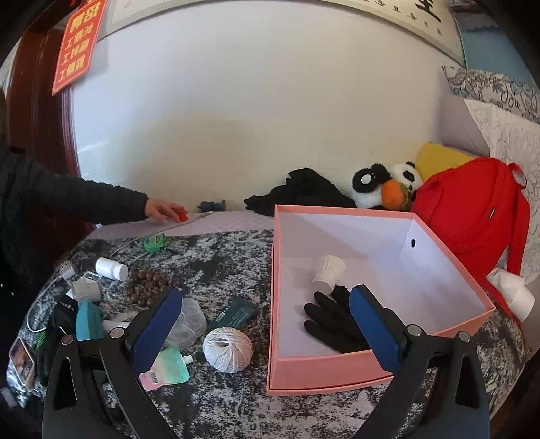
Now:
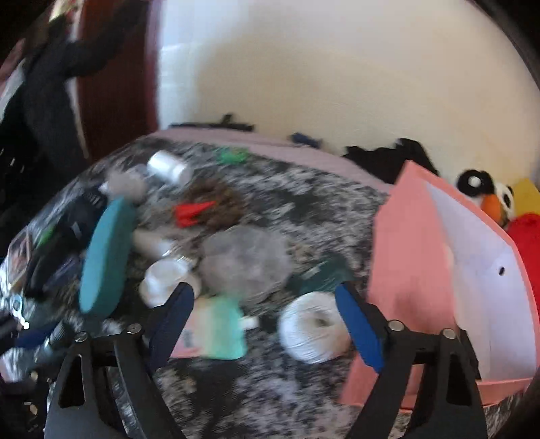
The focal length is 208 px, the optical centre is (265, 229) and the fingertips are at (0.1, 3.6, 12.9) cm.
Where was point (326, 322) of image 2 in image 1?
[226, 344]
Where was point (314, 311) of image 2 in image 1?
[216, 339]
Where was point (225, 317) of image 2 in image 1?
[173, 359]
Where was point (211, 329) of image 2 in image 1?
[166, 368]
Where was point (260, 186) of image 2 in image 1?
[178, 264]
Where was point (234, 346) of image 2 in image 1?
[183, 374]
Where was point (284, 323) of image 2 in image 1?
[204, 353]
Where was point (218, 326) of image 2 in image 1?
[170, 365]
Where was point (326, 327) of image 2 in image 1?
[225, 346]
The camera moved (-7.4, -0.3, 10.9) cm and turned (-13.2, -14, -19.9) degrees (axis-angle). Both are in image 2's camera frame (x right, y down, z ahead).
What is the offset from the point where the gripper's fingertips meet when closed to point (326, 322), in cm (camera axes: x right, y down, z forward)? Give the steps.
Same point in image 1: (226, 344)
Lens distortion: too large to triangulate
Depth by eye: about 14.6 cm
Right of the camera: about 4.8 cm
Down from the camera: about 7.3 cm
From the fingertips = (right, down, depth) - fingertips = (4.8, 7.3, 14.6) - (0.1, 3.6, 12.9) = (4.7, 3.7, 1.7) cm
Between the fingers? no
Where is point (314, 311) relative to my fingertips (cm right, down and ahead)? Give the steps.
Same point in image 1: (216, 339)
Lens distortion: too large to triangulate
Depth by eye: about 15.3 cm
Right of the camera: about 3.9 cm
Down from the camera: about 6.5 cm
From the fingertips = (right, down, depth) - fingertips = (3.9, 6.5, 15.3) - (0.1, 3.6, 12.9) = (3.8, 2.9, 2.4) cm
Between the fingers? no
